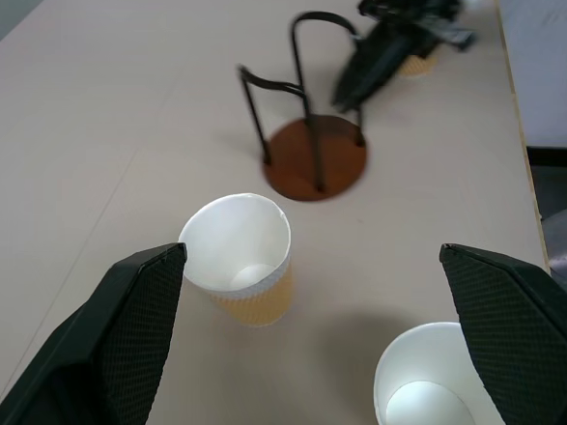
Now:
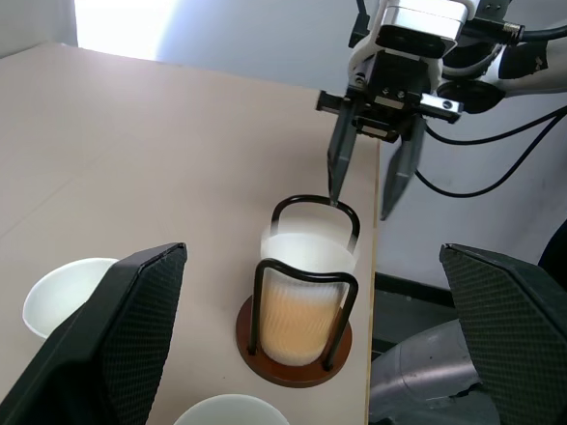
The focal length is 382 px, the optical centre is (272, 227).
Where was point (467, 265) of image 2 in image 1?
on the gripper
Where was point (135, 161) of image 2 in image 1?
[212, 74]
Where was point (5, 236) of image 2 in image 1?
[114, 180]
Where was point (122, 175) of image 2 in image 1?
[203, 92]
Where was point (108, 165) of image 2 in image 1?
[186, 85]
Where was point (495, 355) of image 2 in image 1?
on the gripper
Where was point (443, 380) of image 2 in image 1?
out of view
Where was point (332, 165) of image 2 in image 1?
moved
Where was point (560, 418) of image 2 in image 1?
on the gripper
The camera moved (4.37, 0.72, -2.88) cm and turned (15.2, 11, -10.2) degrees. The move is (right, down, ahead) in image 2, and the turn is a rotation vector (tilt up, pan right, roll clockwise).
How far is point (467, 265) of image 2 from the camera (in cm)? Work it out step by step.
Same point in image 1: it moves with the camera, so can't triangulate
Depth by eye ≈ 9.1 cm
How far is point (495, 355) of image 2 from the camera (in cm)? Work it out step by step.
Same point in image 1: it moves with the camera, so can't triangulate
Depth by eye ≈ 7.8 cm
